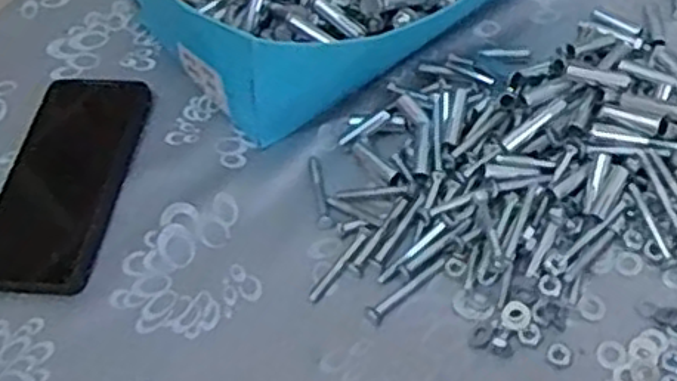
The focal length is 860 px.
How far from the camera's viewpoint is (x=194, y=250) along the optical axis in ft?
1.850

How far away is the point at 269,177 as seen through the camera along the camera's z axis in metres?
0.588

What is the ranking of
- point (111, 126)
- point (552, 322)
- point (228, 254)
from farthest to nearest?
point (111, 126) > point (228, 254) > point (552, 322)

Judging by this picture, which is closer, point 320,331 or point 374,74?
point 320,331

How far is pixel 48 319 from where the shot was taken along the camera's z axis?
552 millimetres

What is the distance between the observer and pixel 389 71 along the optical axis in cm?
62.1

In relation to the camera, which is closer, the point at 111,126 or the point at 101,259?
the point at 101,259

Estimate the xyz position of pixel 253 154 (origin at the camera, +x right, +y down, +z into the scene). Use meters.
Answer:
(-0.058, -0.026, 0.607)

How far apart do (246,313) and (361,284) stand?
72 millimetres

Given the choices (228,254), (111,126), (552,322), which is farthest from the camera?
(111,126)

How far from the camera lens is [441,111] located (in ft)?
1.869

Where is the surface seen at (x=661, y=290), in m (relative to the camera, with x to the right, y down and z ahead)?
(0.191, 0.059, 0.497)

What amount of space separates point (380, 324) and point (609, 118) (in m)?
0.194

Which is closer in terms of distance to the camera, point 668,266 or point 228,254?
point 668,266

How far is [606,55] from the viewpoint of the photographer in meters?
0.576

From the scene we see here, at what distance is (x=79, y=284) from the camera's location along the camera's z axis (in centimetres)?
56.2

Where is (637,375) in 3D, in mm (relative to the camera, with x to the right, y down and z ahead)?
(166, 103, 471)

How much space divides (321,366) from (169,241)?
5.35 inches

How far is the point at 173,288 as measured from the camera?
0.550 meters

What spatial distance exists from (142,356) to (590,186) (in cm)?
28.7

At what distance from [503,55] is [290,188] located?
0.183m

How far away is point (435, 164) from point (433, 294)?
0.282 feet

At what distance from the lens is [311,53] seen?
0.534 meters
